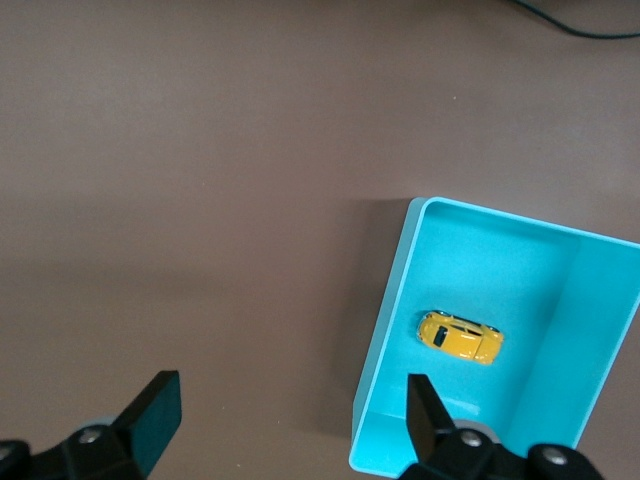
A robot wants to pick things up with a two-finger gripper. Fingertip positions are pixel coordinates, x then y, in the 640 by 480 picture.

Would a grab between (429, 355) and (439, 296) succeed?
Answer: Yes

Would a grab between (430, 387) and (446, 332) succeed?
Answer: No

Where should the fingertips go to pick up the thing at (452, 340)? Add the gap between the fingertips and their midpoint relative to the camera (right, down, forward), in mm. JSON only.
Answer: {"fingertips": [[437, 357], [456, 300]], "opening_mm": 80, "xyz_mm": [159, 113, 495]}

